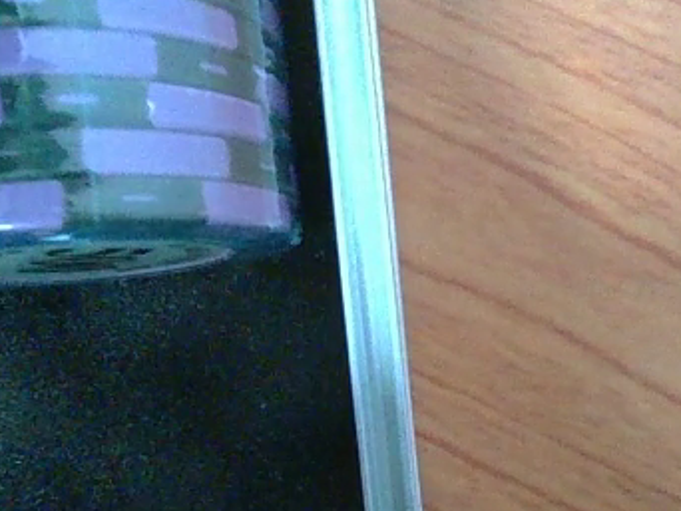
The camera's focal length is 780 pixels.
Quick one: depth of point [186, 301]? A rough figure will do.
Looks like 0.10 metres.
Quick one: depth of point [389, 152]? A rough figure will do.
Looks like 0.10 metres.
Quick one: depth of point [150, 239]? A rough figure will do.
Looks like 0.06 metres.
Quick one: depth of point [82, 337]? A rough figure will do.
Looks like 0.10 metres.
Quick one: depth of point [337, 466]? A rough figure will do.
Looks like 0.09 metres.
